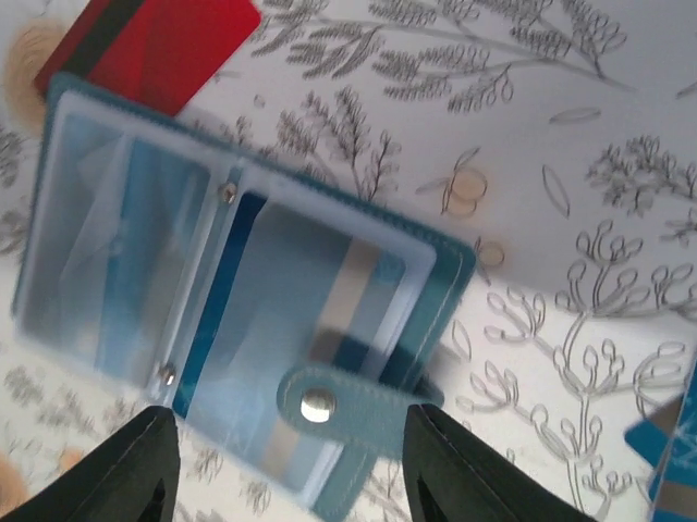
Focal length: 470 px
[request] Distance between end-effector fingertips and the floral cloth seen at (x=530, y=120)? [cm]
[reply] 9.7
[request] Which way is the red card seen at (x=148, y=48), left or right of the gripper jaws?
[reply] left
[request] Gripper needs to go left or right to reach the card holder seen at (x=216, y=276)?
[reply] left
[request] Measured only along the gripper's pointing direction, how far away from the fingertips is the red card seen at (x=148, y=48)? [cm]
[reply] 10.2
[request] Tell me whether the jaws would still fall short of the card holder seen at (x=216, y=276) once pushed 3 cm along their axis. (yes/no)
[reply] Yes.
